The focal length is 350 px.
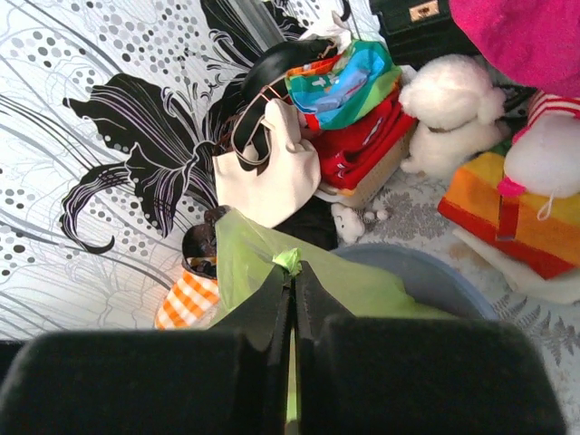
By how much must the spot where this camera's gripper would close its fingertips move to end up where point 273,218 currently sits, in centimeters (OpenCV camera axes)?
(-3.6, -2.6, 55.6)

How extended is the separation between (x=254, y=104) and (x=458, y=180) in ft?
1.31

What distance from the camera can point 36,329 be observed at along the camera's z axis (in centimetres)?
66.5

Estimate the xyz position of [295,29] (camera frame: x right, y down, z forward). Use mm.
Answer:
(10, -422, 765)

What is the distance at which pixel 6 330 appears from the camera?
63.2 cm

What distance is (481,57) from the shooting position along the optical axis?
506 mm

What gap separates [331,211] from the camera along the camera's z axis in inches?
27.80

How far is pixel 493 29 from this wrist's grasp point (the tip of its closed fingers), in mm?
365

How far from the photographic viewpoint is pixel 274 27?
2.593 ft

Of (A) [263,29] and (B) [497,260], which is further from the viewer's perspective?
(A) [263,29]

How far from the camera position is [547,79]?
0.39 m

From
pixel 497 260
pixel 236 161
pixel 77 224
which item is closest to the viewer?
pixel 497 260

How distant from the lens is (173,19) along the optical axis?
2.248 ft

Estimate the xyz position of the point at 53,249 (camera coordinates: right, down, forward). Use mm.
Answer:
(-444, 51, 651)

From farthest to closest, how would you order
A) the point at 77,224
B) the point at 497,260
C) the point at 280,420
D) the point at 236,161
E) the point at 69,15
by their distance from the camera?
the point at 236,161 → the point at 77,224 → the point at 69,15 → the point at 497,260 → the point at 280,420

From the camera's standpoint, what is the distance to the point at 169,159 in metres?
0.76

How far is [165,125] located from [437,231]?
1.884 ft

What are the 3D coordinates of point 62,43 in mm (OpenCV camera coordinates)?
(-380, -299, 578)

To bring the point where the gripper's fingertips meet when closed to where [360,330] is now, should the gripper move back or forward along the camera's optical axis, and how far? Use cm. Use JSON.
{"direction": "back", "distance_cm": 11.5}

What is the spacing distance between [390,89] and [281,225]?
1.089 feet

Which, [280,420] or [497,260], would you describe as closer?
[280,420]

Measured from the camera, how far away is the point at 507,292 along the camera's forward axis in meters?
0.51

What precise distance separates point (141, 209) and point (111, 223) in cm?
6.7

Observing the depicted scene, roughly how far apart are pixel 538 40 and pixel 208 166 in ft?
2.13

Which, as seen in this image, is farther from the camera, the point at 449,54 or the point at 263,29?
the point at 263,29

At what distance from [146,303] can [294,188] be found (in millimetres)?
450

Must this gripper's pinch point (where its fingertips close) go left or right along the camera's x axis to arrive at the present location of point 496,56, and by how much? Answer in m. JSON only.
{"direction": "right", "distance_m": 0.228}
